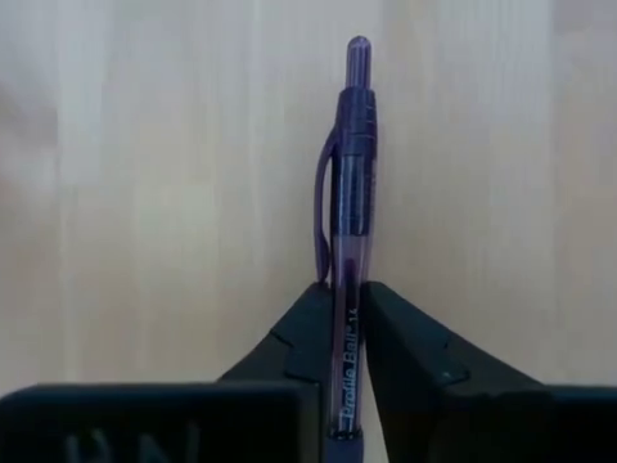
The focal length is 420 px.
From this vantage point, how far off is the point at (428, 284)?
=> Its depth is about 11.8 cm.
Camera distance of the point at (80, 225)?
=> The camera is 12.0 cm from the point at (80, 225).
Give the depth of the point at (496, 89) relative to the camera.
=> The camera is 11.7 cm from the point at (496, 89).
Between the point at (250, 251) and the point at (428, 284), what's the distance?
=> Just about 5.2 cm.
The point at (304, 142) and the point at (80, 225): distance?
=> Looks like 6.9 cm.
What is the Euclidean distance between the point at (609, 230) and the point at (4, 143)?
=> That's roughly 17.6 cm.
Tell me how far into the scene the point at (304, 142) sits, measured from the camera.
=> I'd say 11.8 cm.
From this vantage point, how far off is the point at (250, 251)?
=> The camera is 11.9 cm from the point at (250, 251).
